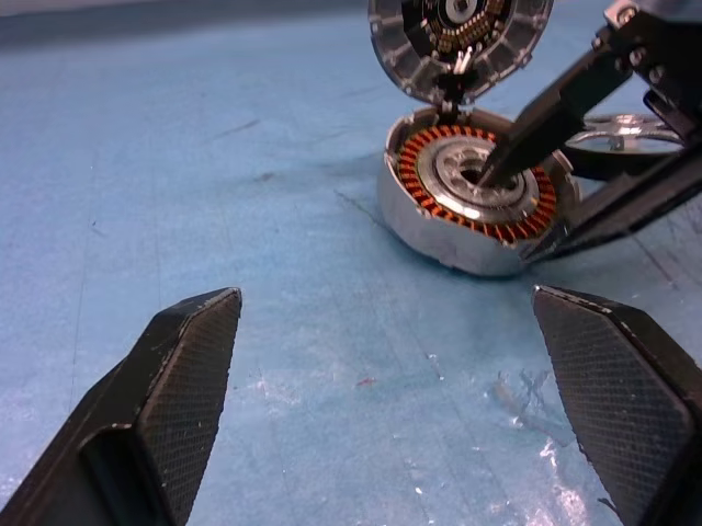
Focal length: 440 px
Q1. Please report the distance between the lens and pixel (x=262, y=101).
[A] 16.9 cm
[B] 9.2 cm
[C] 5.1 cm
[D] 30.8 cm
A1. D

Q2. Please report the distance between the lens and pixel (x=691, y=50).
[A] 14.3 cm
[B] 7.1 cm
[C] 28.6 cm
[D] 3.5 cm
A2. A

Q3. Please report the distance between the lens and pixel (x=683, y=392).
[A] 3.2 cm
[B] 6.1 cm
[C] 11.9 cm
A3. B

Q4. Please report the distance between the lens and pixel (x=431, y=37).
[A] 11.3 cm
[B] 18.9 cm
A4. B

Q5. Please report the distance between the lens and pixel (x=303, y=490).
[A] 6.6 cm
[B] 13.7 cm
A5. B

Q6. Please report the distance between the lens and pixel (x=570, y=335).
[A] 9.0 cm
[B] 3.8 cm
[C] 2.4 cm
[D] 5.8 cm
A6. A

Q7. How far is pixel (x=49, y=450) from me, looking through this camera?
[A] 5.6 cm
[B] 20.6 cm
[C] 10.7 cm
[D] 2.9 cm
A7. A

